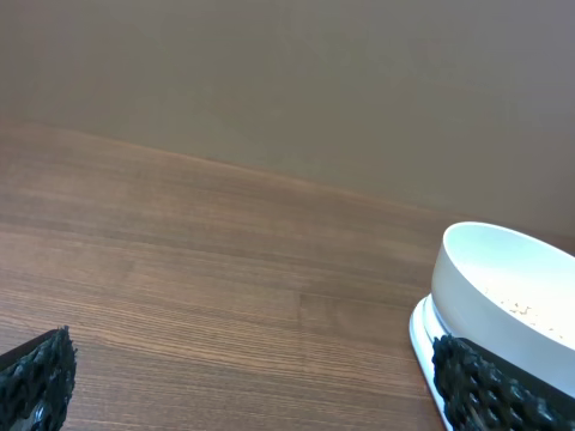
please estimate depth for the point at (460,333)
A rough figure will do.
0.30 m.

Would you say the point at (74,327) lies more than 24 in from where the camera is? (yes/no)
No.

